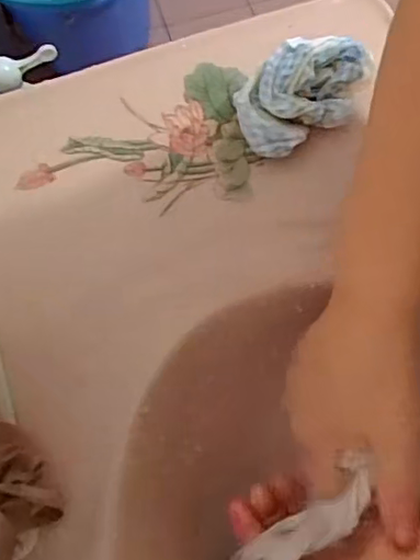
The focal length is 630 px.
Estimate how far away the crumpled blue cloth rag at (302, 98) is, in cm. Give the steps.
Edge pixels: (238, 125), (368, 53)
Physical span ≈ 10.4 cm
Span in the image = √((368 - 238)² + (125 - 53)²) = 149 px
Distance = focal length · physical span / span in the image = 630 · 10.4 / 149 = 44.0 cm
